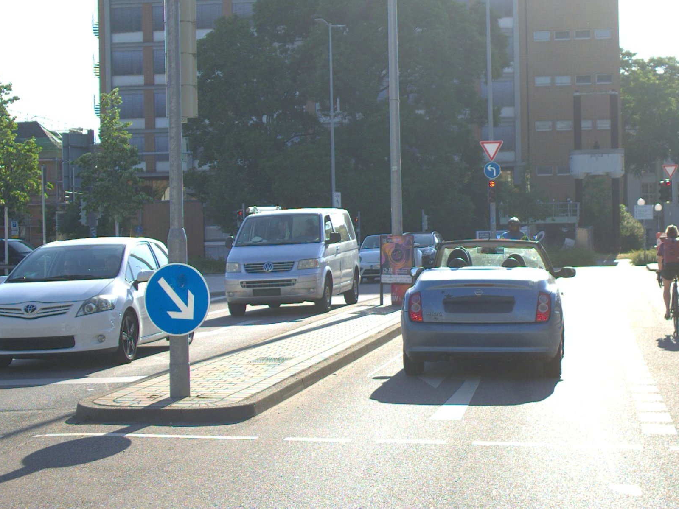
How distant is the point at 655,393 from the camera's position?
13474 mm

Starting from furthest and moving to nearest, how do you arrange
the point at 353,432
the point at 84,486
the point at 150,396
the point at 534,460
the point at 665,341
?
the point at 665,341
the point at 150,396
the point at 353,432
the point at 534,460
the point at 84,486

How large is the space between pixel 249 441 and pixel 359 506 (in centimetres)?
262

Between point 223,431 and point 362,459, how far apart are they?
1715 millimetres

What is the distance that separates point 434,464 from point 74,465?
7.76 ft

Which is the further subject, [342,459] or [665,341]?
[665,341]

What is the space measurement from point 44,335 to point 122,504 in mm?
8365

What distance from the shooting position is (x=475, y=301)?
14.3 meters

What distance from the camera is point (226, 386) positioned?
13052 mm

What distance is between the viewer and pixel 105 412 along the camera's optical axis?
37.9ft

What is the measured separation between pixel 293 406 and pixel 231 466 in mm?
3258

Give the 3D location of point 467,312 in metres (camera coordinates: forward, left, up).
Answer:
(14.28, -1.26, -0.57)

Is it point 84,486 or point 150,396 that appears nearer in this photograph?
point 84,486

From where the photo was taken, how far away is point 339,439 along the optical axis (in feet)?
34.9

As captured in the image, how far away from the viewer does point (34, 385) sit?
49.1 feet

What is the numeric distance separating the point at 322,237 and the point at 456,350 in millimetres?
13049

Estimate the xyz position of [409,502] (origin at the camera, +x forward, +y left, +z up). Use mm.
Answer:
(8279, -399, -1400)

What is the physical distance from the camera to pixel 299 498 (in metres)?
8.40

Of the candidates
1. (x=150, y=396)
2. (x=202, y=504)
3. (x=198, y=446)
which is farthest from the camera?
(x=150, y=396)

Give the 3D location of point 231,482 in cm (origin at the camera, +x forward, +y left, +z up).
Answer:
(896, 66, -139)

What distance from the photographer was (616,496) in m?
8.52

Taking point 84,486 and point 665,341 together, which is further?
point 665,341

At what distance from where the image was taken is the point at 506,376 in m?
15.1
